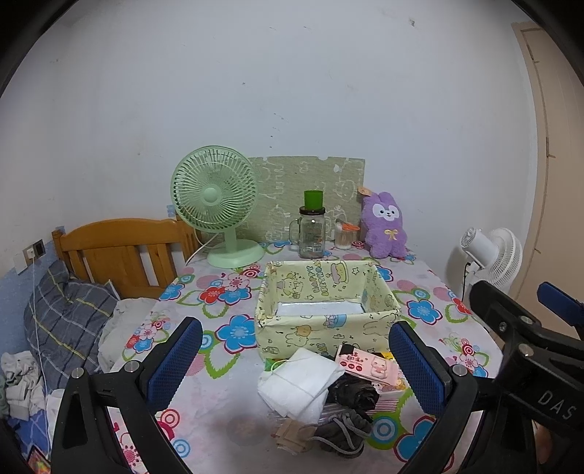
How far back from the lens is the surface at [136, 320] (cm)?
About 49.1 cm.
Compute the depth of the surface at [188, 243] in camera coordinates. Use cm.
Its depth is about 70.7 cm.
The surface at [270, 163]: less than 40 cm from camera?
No
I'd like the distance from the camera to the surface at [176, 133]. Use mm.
Somewhere near 591 mm.
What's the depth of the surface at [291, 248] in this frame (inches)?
27.7 in or so.
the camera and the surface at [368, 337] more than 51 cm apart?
No
